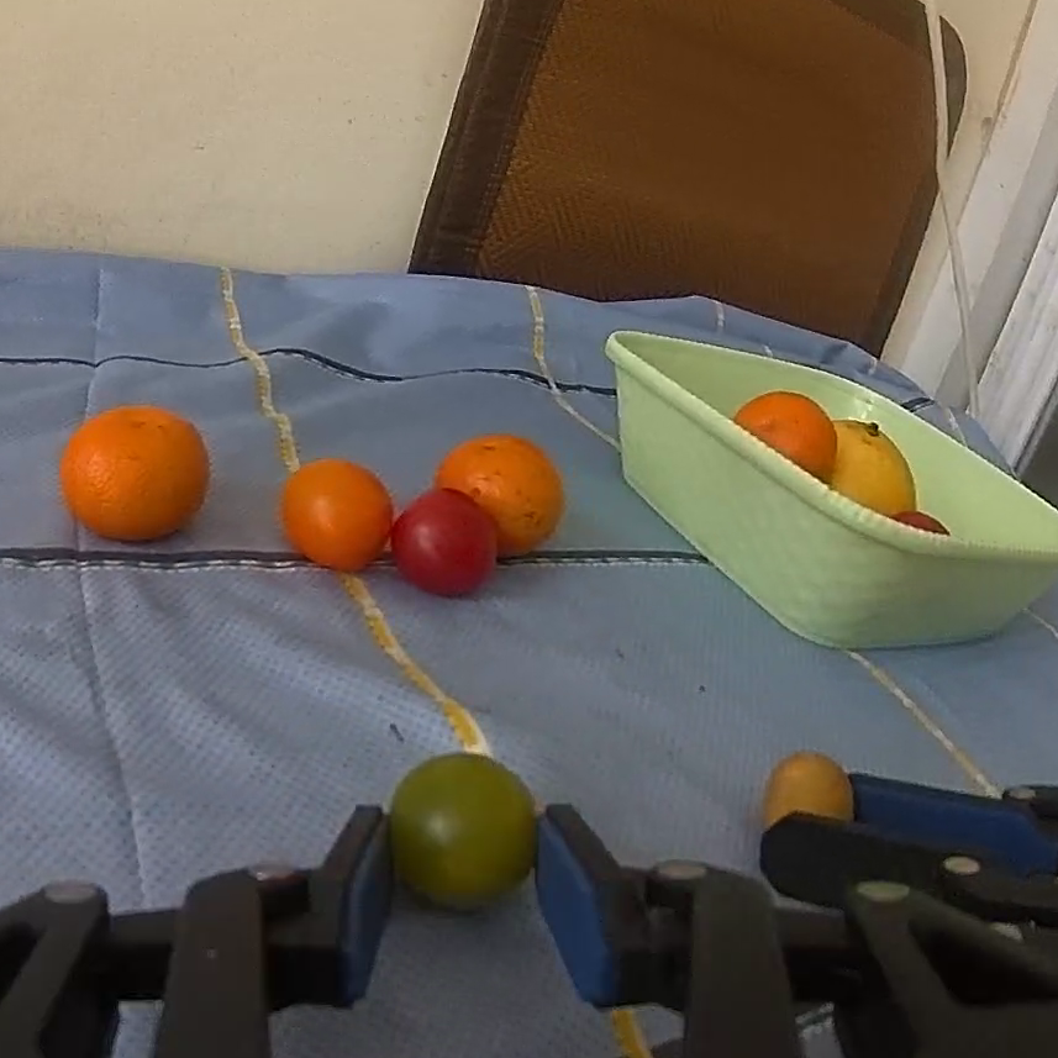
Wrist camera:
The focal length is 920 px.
Operator: Were the red fruit at x=443, y=538 swapped with the large orange at x=135, y=466, would the red fruit at x=443, y=538 move toward the left side of the frame?
Robot: yes
Operator: In Hebrew reading order, which of the green fruit at x=464, y=816 or the large orange at x=135, y=466 would be read last?
Robot: the large orange
Operator: Suppose two grippers wait at opposite side edges of the image. Which one, right or left, has the longer reach to the pale green basket at x=848, y=577?
Robot: left
